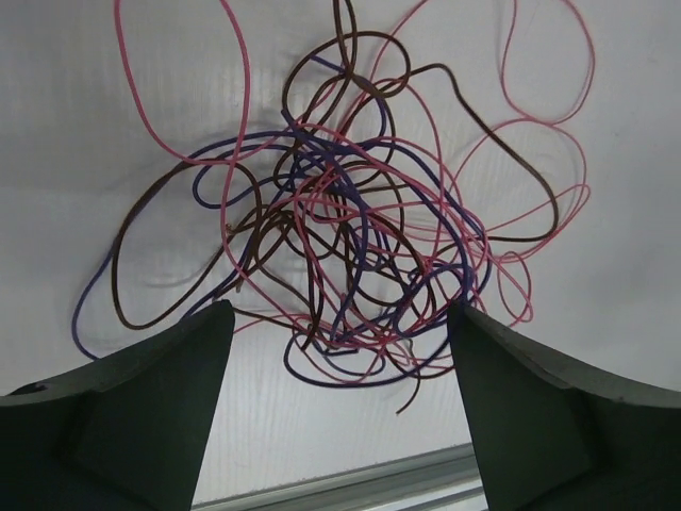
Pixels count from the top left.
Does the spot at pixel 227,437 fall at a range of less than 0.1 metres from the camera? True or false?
false
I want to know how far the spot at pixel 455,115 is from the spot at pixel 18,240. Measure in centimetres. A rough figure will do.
19
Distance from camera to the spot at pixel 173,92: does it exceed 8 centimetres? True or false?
true
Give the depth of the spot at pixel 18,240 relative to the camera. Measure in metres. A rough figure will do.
0.16
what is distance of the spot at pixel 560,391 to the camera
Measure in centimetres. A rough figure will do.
7
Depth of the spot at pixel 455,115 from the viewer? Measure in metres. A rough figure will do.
0.20
